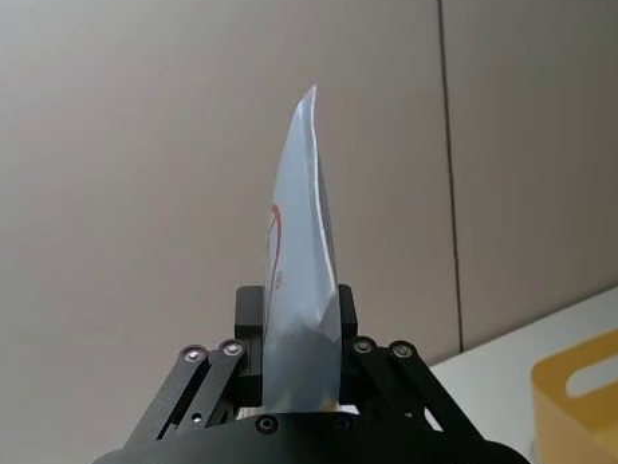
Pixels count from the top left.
Next, the distance between the point at column 101, row 401 and the point at column 47, row 46. I need it in cm. Leave out the unit. 31.8
Report the depth value at the point at column 292, row 51. I need it in cm. Leave out the unit. 47.6
the point at column 47, row 46 or the point at column 378, row 133 nearer to camera point at column 47, row 46
Estimate depth: the point at column 461, row 43. I need it in cm. Leave out the unit. 54.7
the depth at the point at column 101, row 401 (cm)? Leave out the unit. 48.6
